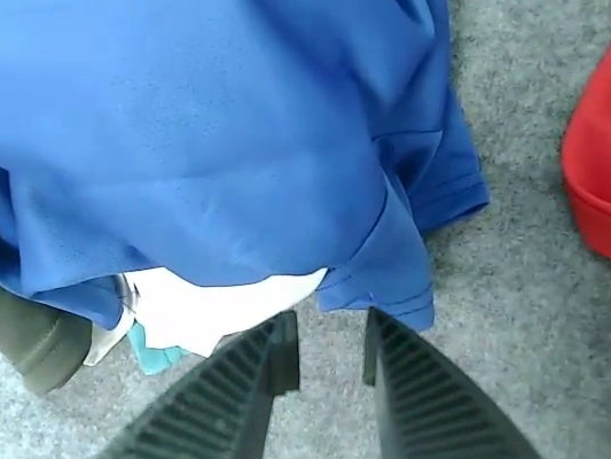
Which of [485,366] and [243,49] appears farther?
[485,366]

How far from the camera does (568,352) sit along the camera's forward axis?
0.777ft

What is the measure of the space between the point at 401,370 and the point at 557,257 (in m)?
0.16

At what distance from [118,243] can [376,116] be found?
0.310ft

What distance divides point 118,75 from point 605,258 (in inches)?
8.52

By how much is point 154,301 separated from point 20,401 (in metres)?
0.11

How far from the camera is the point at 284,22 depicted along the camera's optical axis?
14.2 cm

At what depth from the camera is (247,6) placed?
0.13m

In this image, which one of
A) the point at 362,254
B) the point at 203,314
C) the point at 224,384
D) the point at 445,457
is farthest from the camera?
the point at 203,314

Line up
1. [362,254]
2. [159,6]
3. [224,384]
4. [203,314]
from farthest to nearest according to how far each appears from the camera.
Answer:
[203,314]
[362,254]
[159,6]
[224,384]

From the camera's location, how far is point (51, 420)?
0.27 m

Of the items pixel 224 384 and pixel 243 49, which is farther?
pixel 243 49

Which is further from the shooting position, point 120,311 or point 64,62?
point 120,311

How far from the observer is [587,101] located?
223 mm

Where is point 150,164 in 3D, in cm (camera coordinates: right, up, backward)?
(-4.1, 1.7, -13.9)

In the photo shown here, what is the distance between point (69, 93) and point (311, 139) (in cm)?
6.3

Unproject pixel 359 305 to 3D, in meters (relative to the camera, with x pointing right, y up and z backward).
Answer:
(0.025, -0.035, -0.235)

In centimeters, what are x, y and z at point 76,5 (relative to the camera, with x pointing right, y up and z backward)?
(-5.7, 5.6, -13.3)

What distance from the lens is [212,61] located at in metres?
0.14

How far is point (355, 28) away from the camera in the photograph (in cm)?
15.6

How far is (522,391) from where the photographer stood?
0.785 ft

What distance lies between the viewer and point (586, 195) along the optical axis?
209 mm

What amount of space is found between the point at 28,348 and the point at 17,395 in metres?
0.06
